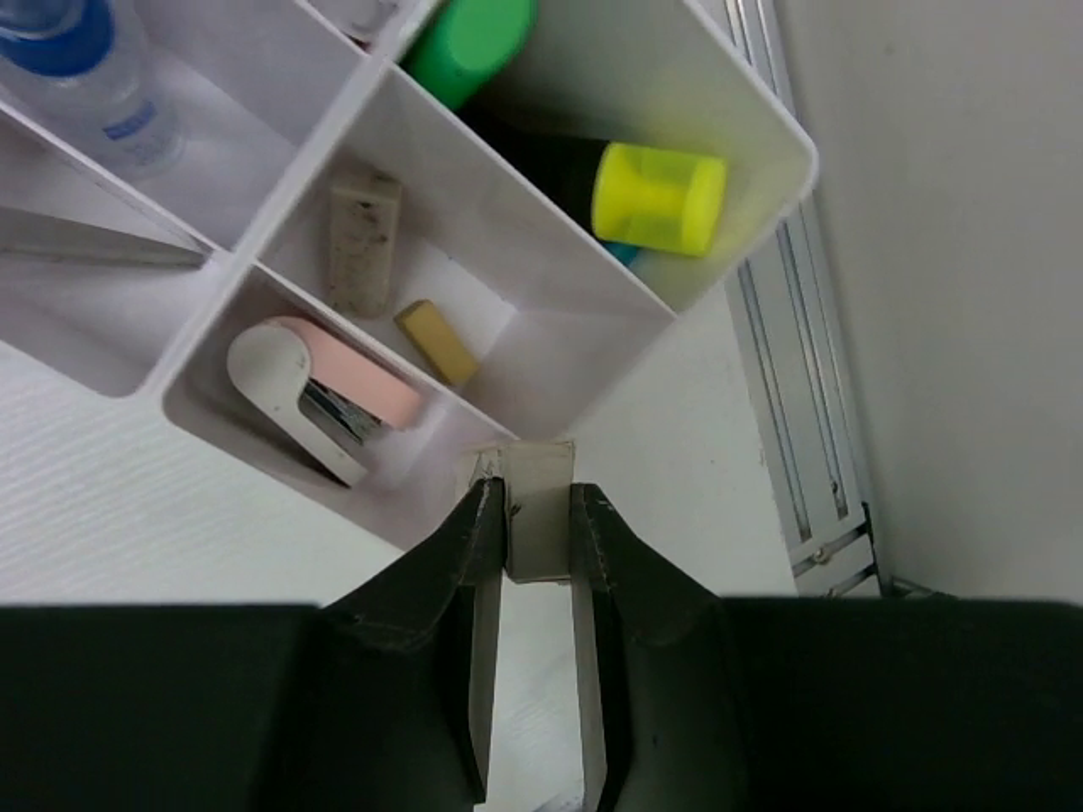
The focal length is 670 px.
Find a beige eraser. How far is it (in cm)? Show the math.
Position in the image: (430, 334)
Endpoints: (409, 307), (466, 380)
Apparent size = √((466 - 409)² + (380 - 307)²) = 93 px
Actual size ≈ 3.6 cm
Depth = focal length · actual size / apparent size = 670 · 3.6 / 93 = 25.9 cm
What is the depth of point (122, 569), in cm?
23.5
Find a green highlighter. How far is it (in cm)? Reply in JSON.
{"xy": [476, 34], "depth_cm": 13.5}
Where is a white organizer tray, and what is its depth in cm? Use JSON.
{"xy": [280, 100], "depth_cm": 19.3}
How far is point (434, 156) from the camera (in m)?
0.17
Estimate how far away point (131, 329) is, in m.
0.22
